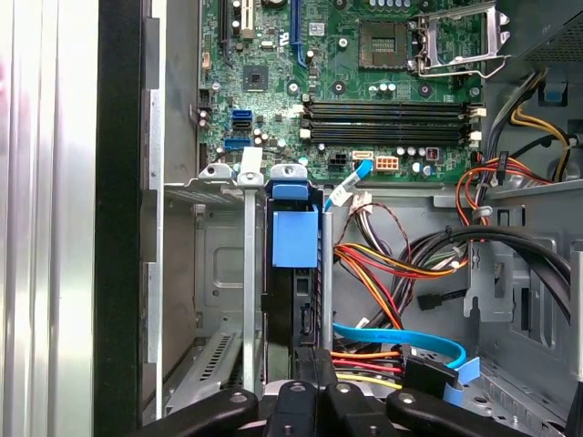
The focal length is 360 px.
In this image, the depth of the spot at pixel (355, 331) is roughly 8.5 inches.
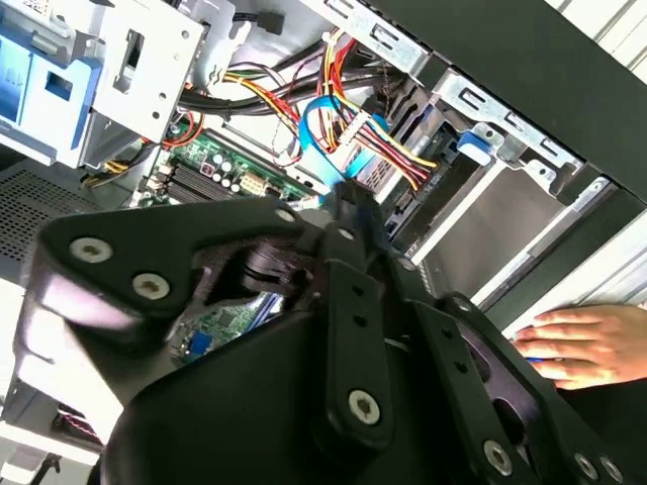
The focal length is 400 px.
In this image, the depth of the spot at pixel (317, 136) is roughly 11.7 inches.
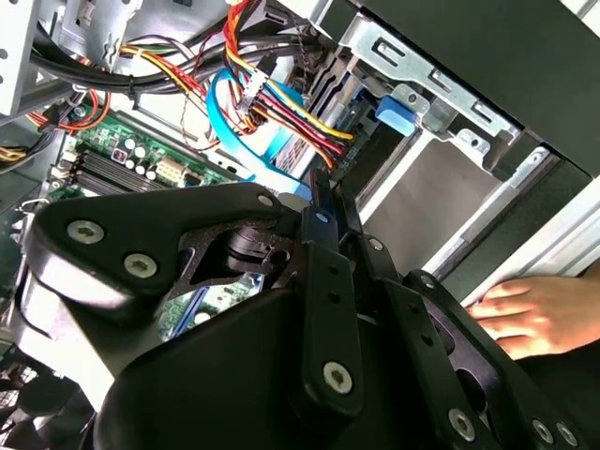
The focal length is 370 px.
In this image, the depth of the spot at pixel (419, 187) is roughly 10.5 inches.
